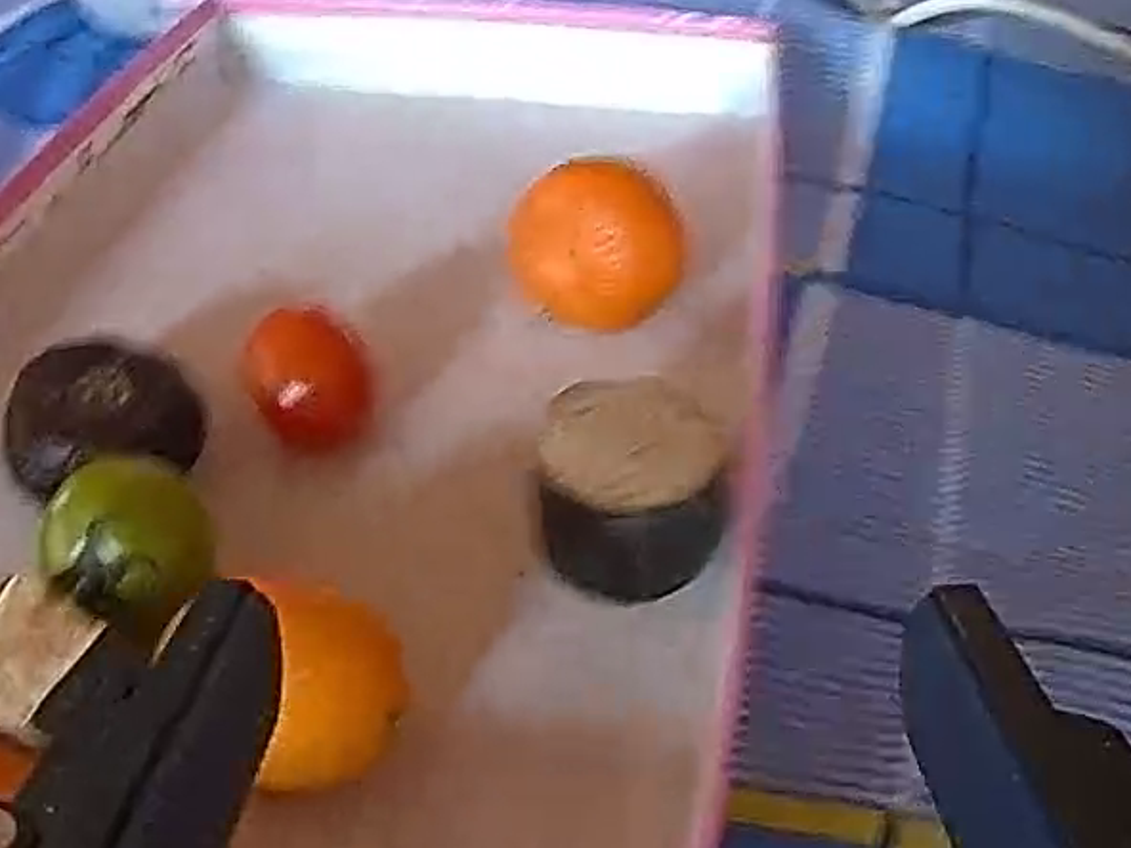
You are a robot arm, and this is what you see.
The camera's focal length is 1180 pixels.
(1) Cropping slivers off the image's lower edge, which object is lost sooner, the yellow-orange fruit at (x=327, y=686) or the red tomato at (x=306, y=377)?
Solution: The yellow-orange fruit
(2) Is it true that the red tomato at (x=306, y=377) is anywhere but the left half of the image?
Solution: No
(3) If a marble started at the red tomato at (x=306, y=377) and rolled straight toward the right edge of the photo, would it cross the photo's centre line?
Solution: Yes
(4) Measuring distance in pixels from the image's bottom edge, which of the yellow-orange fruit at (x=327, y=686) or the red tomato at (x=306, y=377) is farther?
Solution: The red tomato
